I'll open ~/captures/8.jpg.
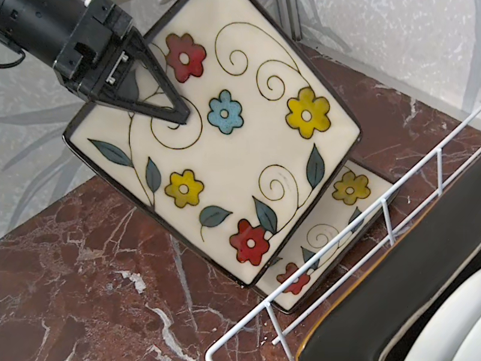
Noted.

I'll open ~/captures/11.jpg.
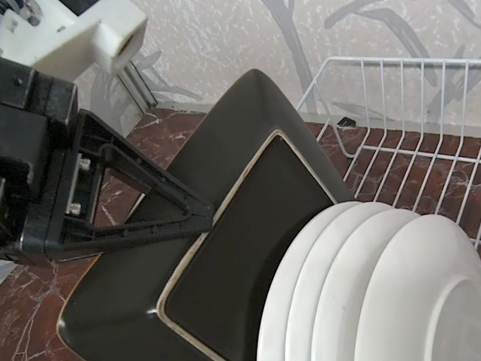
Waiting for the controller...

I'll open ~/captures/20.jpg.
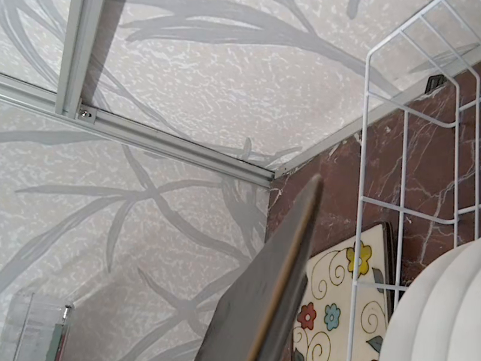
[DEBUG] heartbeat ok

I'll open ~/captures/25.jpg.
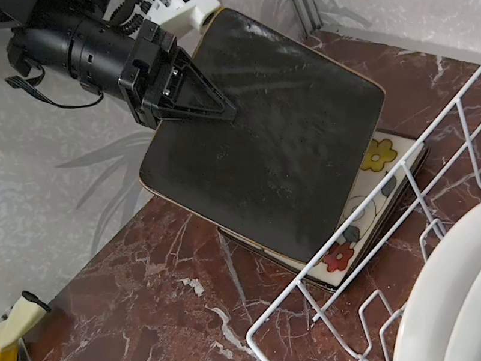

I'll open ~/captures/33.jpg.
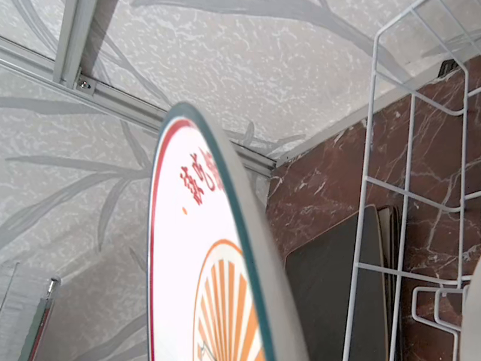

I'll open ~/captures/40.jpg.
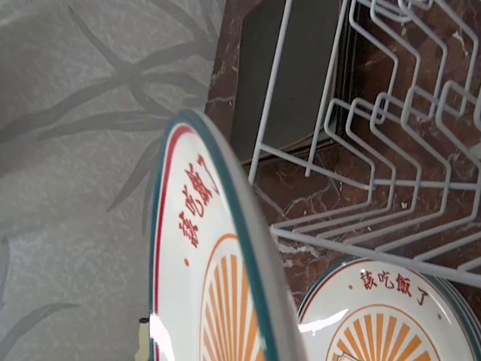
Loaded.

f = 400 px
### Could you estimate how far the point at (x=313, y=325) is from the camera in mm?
361 mm

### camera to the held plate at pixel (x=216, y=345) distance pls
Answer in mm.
166 mm

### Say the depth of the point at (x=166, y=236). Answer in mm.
205 mm

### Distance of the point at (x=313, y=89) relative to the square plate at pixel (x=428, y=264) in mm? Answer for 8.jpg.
266 mm

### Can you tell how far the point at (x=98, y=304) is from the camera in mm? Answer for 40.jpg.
758 mm

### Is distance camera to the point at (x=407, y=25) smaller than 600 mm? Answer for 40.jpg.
Yes

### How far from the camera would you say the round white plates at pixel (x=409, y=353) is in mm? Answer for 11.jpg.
219 mm

